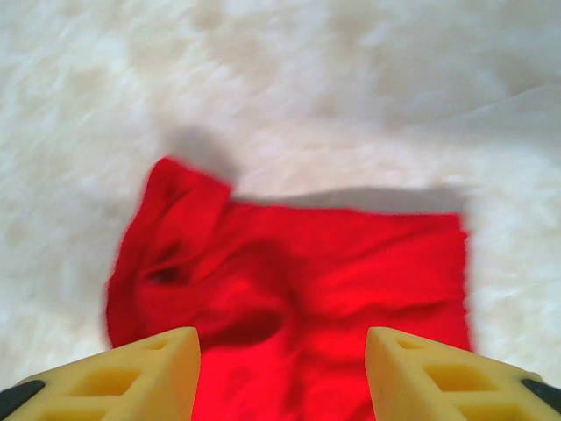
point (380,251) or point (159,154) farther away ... Point (159,154).
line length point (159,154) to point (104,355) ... 266 millimetres.
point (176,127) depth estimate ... 312 millimetres.
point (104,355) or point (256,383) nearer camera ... Point (104,355).
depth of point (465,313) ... 211 millimetres.
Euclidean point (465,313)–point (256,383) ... 136 millimetres.
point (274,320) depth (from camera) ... 218 millimetres.
